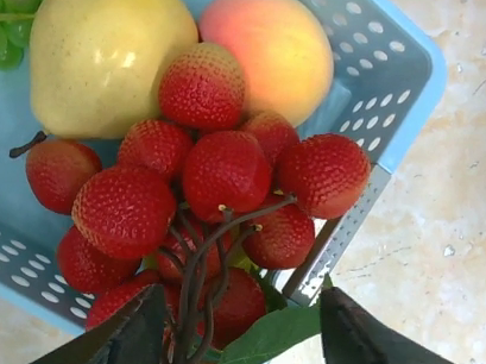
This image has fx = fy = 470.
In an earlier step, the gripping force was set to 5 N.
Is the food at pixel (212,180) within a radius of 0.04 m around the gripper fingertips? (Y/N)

N

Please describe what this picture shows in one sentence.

A blue perforated basket on a pale speckled surface holds a cluster of bumpy red fruits with brown stems, alongside a large yellow fruit and a peach-coloured fruit, with two dark gripper fingers at the bottom edge.

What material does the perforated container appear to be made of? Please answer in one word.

Plastic

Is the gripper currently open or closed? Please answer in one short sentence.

The gripper is open.

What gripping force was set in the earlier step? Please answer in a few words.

5 N

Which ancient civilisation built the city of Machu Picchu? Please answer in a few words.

The Inca civilisation

